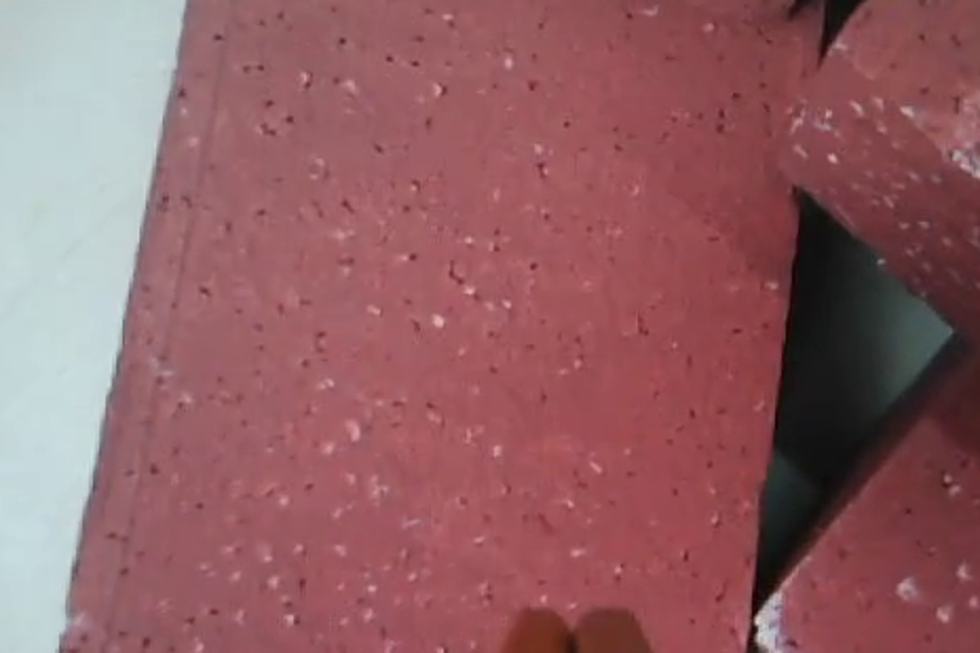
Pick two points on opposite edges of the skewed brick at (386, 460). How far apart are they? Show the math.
Real size: about 11.7 cm
Edge pixels: (107, 428), (757, 504)
Apparent size = sqrt((757 - 107)^2 + (504 - 428)^2) = 654 px
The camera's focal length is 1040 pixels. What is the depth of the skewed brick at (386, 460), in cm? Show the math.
Depth = focal length * real size / apparent size = 1040 * 11.7 / 654 = 18.6 cm
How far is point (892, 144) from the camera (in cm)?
14.6
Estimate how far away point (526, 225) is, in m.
0.190
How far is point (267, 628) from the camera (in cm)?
18.1
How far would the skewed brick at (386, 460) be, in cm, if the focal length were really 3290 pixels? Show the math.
Depth = focal length * real size / apparent size = 3290 * 11.7 / 654 = 58.9 cm
